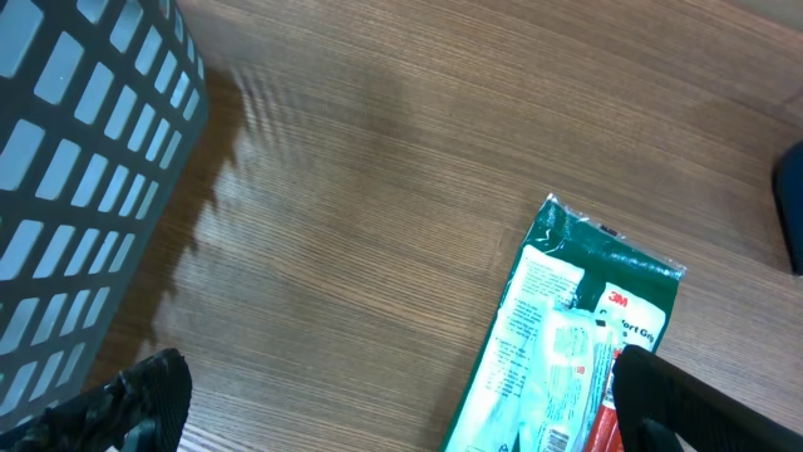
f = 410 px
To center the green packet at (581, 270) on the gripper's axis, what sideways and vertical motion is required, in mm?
right 142 millimetres, then down 101 millimetres

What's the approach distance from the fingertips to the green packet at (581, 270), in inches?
8.0 inches

